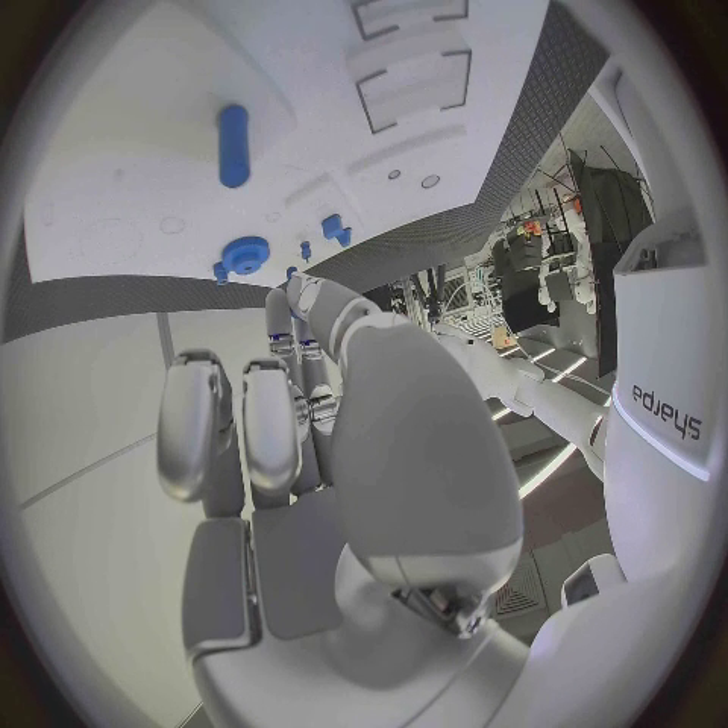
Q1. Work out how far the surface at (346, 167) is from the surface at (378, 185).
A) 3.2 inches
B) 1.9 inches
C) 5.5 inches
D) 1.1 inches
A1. B

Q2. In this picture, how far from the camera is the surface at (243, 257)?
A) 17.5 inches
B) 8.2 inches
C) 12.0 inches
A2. B

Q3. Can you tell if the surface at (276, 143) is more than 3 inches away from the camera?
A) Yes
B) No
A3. A

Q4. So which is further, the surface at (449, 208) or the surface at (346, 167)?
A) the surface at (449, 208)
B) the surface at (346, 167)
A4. A

